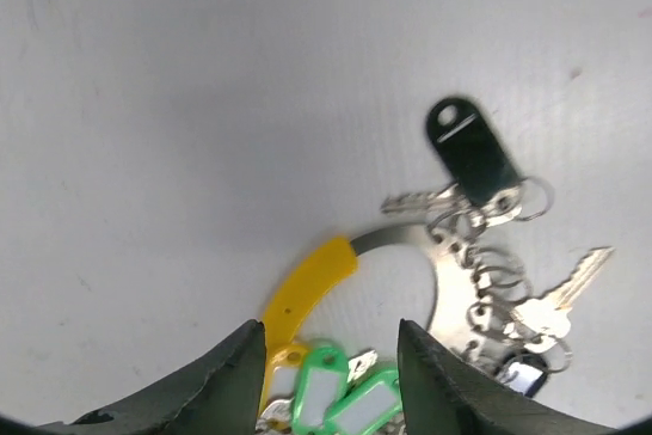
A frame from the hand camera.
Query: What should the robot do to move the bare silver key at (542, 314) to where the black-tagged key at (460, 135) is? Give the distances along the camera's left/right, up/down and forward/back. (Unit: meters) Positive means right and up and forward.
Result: [-0.042, +0.069, -0.025]
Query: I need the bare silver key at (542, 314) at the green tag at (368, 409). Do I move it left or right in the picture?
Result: left
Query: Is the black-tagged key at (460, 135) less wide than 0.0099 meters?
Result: No
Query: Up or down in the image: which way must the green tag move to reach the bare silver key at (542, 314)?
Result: up
